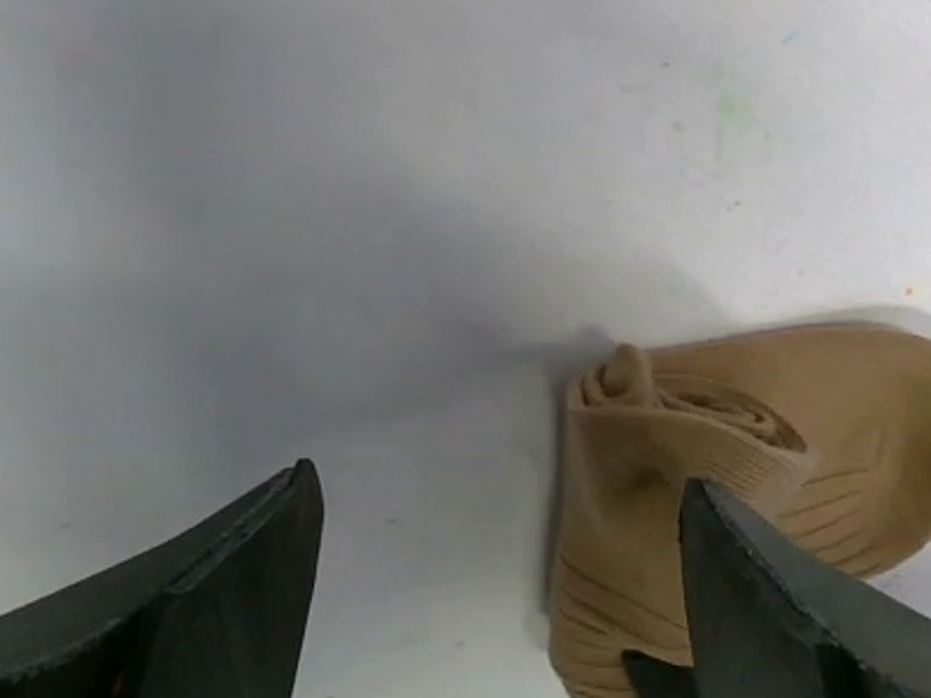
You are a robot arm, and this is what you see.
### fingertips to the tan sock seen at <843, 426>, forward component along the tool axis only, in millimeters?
That'd be 67 millimeters.

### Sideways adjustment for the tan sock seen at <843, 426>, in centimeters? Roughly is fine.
It's 9 centimeters right.

